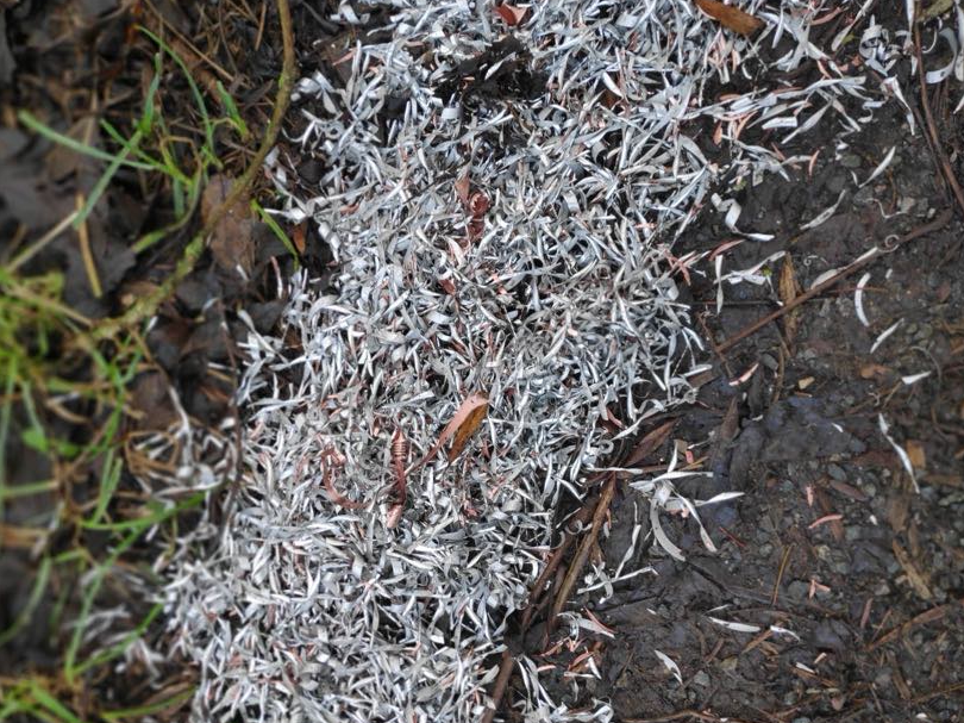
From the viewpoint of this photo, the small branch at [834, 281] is 14 inches away.
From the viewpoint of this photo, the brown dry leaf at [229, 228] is 14 inches away.
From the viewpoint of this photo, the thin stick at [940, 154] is 14 inches away.
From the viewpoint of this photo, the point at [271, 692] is 14 inches away.
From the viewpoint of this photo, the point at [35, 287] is 12 inches away.
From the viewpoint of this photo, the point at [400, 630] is 14 inches away.
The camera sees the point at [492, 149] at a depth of 14 inches.
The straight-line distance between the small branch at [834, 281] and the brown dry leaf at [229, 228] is 8 inches.
